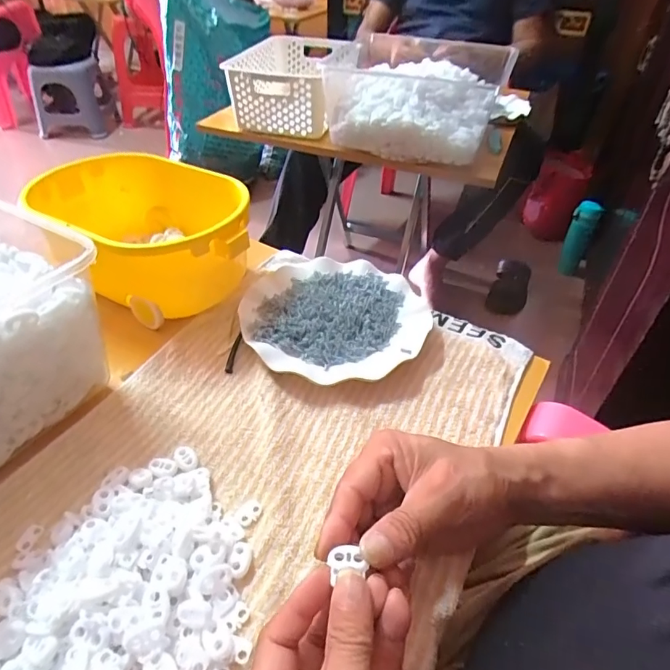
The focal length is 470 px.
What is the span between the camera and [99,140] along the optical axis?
2335 mm

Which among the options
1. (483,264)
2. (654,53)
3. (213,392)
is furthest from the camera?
(483,264)

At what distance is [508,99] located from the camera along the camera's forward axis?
1.035m

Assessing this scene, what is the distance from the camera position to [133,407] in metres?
0.405

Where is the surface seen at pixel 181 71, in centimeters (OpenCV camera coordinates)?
(-50.1, -86.2, 152.7)

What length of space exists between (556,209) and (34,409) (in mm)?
1570

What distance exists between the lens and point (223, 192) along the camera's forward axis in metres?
0.525

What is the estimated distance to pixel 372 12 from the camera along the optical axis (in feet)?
4.717

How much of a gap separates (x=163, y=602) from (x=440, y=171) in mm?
786

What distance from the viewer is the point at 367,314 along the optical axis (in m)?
0.478

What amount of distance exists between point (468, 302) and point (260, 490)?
47.98 inches

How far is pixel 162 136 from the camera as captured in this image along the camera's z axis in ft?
7.918

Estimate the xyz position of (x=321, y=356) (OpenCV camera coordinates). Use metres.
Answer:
(-0.013, 0.020, 0.441)

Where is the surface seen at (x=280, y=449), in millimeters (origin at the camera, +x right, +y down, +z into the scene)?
(-44, 91, 373)

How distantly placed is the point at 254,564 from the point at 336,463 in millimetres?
96

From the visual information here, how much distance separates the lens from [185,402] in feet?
1.346

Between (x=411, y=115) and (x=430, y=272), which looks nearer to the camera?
(x=411, y=115)

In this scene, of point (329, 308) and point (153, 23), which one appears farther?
point (153, 23)

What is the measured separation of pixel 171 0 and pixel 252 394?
58.20 inches

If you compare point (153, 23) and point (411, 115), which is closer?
point (411, 115)

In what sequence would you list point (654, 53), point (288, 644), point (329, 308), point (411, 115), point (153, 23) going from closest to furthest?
point (288, 644), point (329, 308), point (411, 115), point (654, 53), point (153, 23)

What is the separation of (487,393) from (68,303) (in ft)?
1.189

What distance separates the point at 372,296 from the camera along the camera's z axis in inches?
19.49
